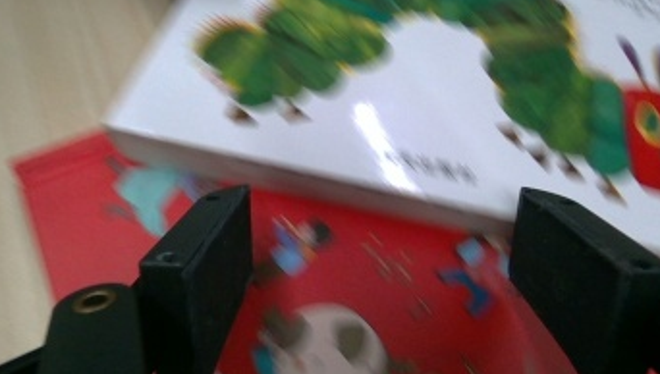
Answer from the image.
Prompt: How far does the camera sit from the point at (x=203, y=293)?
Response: 6.6 cm.

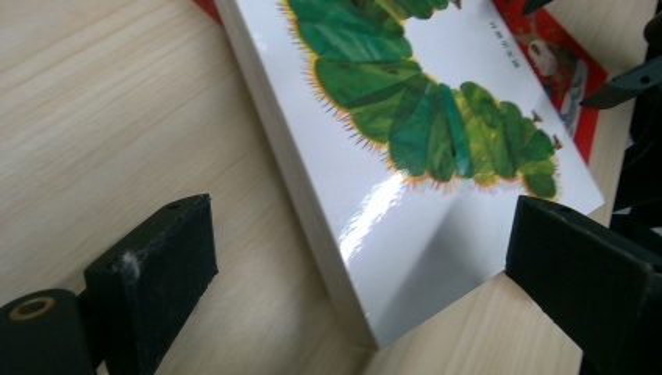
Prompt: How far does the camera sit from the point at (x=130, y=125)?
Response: 10.2 cm.

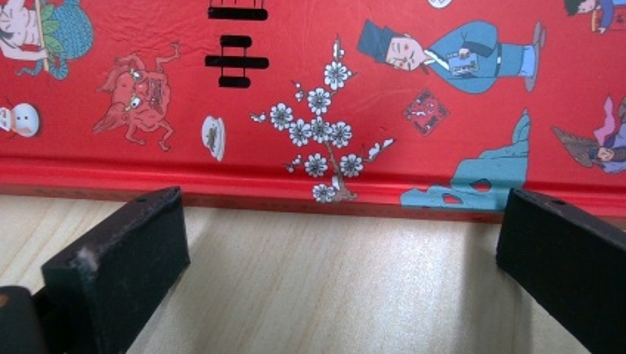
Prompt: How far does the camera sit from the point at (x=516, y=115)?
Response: 8.7 cm.

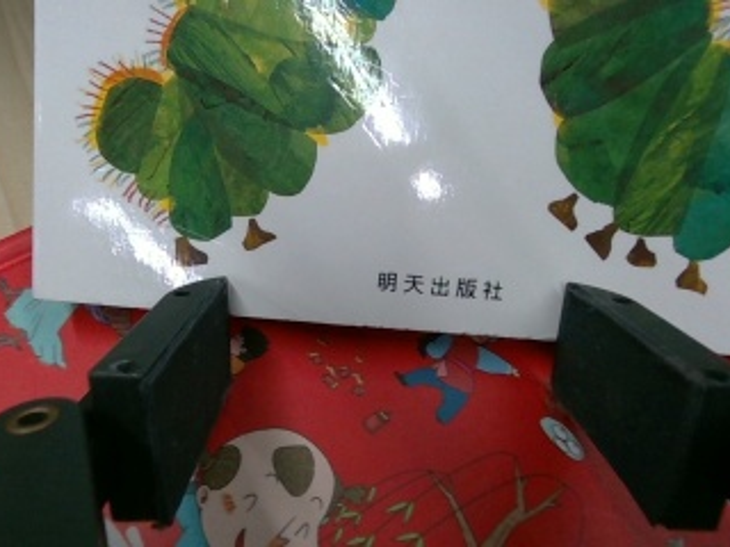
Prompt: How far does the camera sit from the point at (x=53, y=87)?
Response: 8.6 cm.

